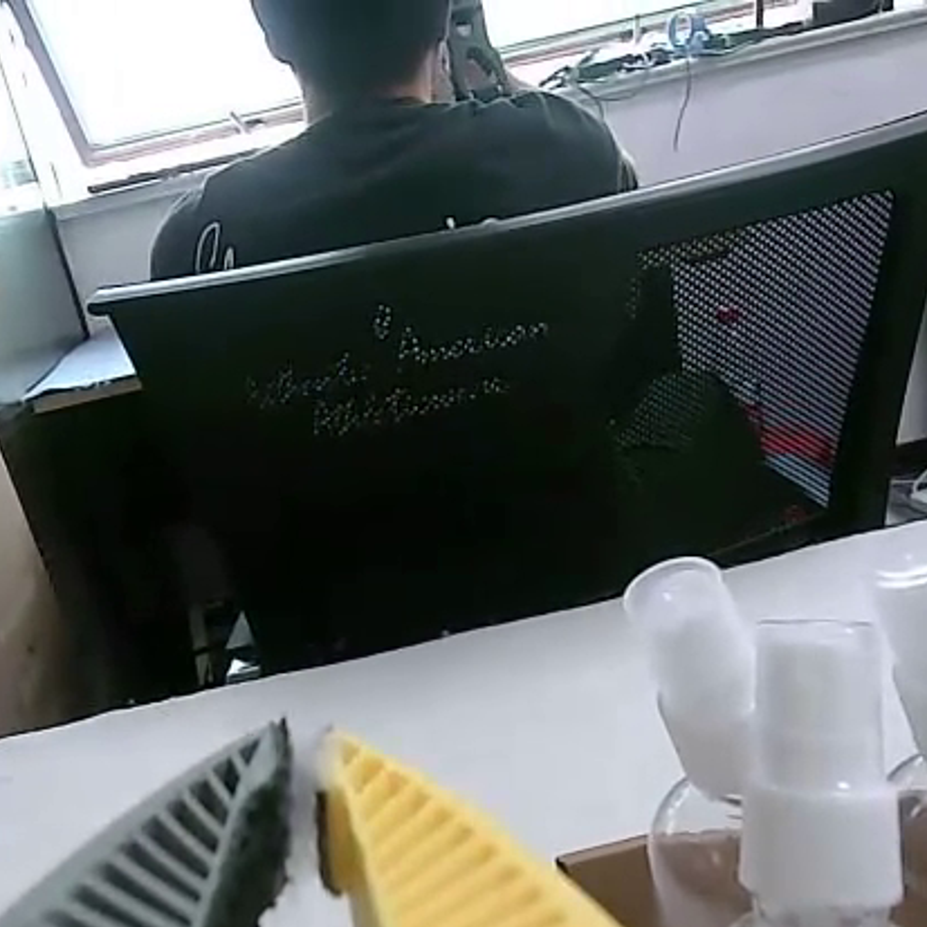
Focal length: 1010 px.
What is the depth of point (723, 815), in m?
0.198
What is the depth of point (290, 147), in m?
0.846
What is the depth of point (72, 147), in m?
2.037
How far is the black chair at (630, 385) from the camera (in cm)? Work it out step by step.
True span ≈ 44.4 cm
Edges: (191, 484), (914, 322)
Apparent span = √((914 − 191)² + (484 − 322)²) = 741 px
Depth = focal length × true span / apparent span = 1010 × 44.4 / 741 = 60.5 cm
